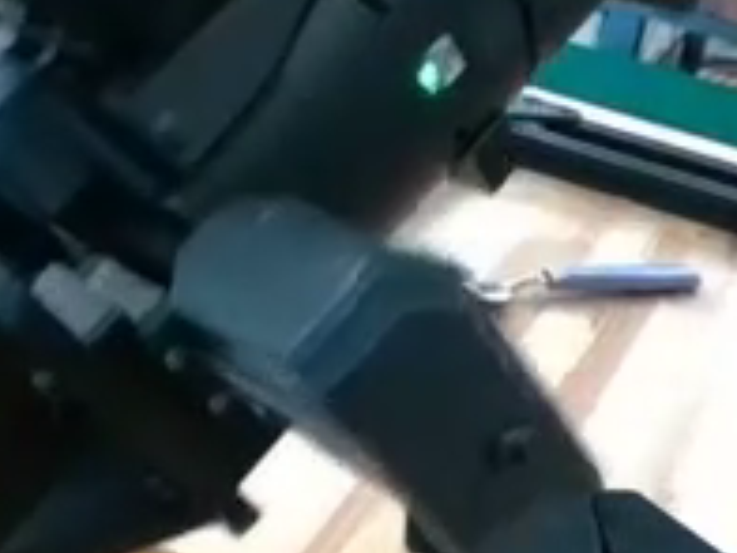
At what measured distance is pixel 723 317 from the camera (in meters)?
0.578

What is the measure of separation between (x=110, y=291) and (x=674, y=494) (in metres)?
0.301

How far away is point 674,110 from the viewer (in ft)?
5.401

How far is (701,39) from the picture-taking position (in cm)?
171.9

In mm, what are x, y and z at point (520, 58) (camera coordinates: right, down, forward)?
(26, -36, 201)

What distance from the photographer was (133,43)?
0.556 ft

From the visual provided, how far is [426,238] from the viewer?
0.606 metres

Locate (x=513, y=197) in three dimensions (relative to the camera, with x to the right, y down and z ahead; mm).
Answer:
(83, -44, 688)

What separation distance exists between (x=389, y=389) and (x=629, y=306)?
46.8cm

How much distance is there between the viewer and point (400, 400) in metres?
0.124

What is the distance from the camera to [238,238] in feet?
0.485

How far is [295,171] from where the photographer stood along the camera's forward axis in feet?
0.590

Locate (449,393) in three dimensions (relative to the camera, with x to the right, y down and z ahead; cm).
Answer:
(0.9, 1.2, 12.7)

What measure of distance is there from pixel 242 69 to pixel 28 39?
30 millimetres

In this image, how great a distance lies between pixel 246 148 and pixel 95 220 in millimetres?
24

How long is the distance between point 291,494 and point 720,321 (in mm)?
269

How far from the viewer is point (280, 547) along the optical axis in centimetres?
36.6
